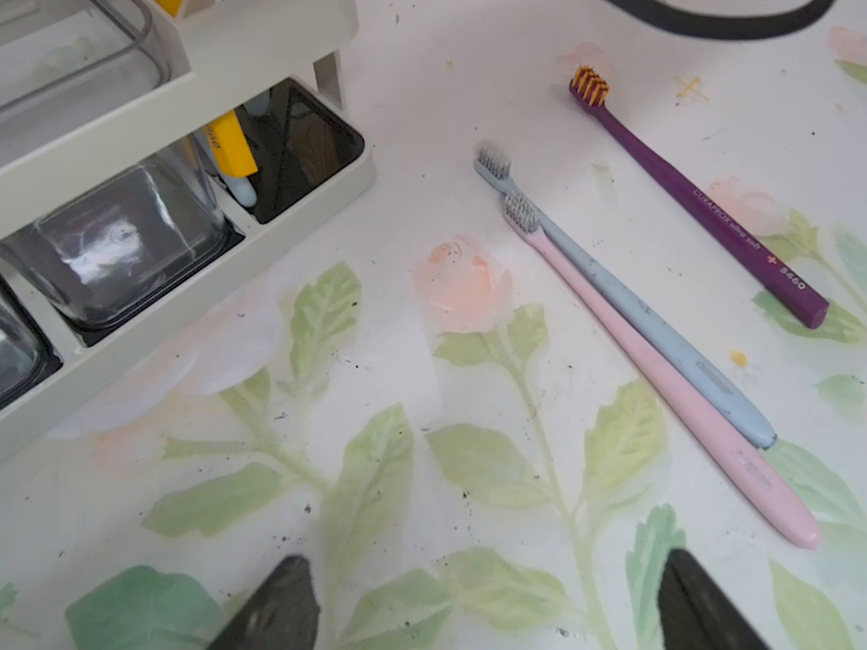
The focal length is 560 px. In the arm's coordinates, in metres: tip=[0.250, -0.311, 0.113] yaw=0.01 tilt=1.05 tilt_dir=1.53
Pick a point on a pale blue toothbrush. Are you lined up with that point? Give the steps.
Pale blue toothbrush: pixel (686, 360)
Where the gripper would land, going straight down: (463, 623)
Gap right in the image ~ 0.095 m
Gap up in the image ~ 0.092 m
Image right, in the arm's axes = (cos(yaw), sin(yaw)) = (cos(0.01), sin(0.01)) = (1.000, 0.010)
Image up, in the arm's axes = (-sin(yaw), cos(yaw)) = (-0.010, 1.000)
Move = gap right * image right + gap up * image up = 0.095 * (1.000, 0.010) + 0.092 * (-0.010, 1.000) = (0.094, 0.093) m
Target = tip + move = (0.250, -0.311) + (0.094, 0.093) = (0.344, -0.218) m
Distance to move = sqrt(0.094**2 + 0.093**2) = 0.132 m
Lined up (within 0.02 m)? 0.132 >= 0.02, so no
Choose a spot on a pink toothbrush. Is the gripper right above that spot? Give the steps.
Pink toothbrush: pixel (764, 487)
Where the gripper would land, going straight down: (463, 623)
Gap right in the image ~ 0.115 m
Gap up in the image ~ 0.042 m
Image right, in the arm's axes = (cos(yaw), sin(yaw)) = (cos(0.01), sin(0.01)) = (1.000, 0.010)
Image up, in the arm's axes = (-sin(yaw), cos(yaw)) = (-0.010, 1.000)
Move = gap right * image right + gap up * image up = 0.115 * (1.000, 0.010) + 0.042 * (-0.010, 1.000) = (0.115, 0.043) m
Target = tip + move = (0.250, -0.311) + (0.115, 0.043) = (0.365, -0.268) m
Distance to move = sqrt(0.115**2 + 0.043**2) = 0.123 m
Lined up (within 0.02 m)? 0.123 >= 0.02, so no
